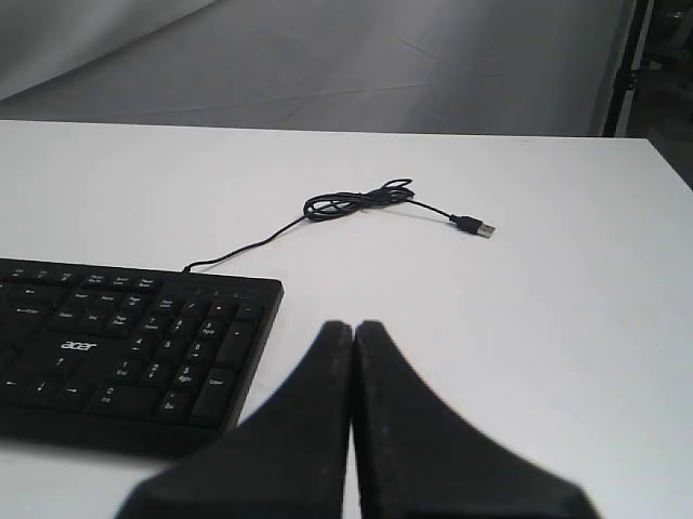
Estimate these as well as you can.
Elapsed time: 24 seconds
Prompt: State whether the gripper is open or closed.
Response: The gripper looks closed, with its two fingers nearly touching.

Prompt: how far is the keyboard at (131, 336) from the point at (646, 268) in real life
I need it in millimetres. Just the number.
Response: 404

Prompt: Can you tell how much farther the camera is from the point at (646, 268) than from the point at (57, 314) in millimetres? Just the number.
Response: 80

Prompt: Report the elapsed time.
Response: The elapsed time is 24 seconds.

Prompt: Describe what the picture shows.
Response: A black Acer keyboard with a coiled USB cable lies on a white table, with a dark two-fingered gripper in the foreground and a gray panel behind.

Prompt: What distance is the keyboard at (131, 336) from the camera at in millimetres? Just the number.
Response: 350

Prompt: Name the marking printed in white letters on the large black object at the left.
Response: The word "acer"

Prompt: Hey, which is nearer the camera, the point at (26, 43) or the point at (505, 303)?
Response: point at (505, 303)

